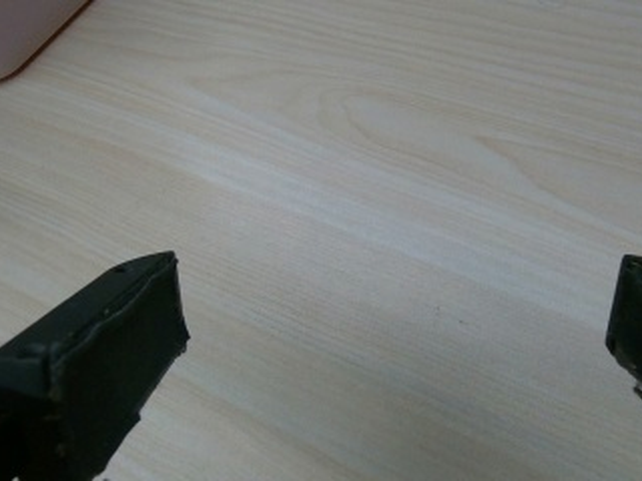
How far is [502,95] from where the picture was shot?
8.21 inches

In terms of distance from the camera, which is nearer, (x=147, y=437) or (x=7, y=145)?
(x=147, y=437)

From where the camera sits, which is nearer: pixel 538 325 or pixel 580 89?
pixel 538 325

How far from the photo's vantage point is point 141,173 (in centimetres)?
22.0

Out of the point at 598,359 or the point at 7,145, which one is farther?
the point at 7,145

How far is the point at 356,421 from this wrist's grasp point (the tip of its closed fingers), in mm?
71

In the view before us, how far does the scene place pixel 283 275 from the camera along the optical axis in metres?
0.18

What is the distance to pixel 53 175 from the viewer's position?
228mm

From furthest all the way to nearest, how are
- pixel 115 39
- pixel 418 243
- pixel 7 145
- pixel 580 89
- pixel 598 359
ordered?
pixel 115 39, pixel 7 145, pixel 580 89, pixel 418 243, pixel 598 359

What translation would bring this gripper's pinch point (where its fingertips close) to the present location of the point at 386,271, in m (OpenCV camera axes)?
(0.009, 0.006, 0.065)

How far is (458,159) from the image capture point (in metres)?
0.20

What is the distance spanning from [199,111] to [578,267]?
0.20 meters

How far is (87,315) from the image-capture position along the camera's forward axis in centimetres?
6.7

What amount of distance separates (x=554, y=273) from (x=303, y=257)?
0.10 meters

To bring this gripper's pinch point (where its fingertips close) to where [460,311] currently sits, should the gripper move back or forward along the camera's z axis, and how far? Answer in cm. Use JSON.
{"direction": "forward", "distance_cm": 5.2}

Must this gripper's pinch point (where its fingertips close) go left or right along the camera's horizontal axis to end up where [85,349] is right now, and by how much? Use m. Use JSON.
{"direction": "left", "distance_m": 0.050}

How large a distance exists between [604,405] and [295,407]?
0.11 metres

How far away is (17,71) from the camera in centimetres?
27.0

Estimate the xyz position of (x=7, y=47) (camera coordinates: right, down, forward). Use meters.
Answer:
(-0.174, -0.108, 0.256)

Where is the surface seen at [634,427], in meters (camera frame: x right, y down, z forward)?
(0.104, 0.062, 0.136)

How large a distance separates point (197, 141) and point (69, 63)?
111mm

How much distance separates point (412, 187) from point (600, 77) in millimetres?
114

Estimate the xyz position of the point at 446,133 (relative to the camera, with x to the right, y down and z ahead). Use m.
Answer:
(0.060, -0.051, 0.203)

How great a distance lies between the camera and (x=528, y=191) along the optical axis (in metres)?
0.18

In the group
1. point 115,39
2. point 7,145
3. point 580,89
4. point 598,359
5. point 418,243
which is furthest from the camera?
point 115,39

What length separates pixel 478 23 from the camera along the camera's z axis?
0.23 meters

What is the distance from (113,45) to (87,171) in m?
0.09
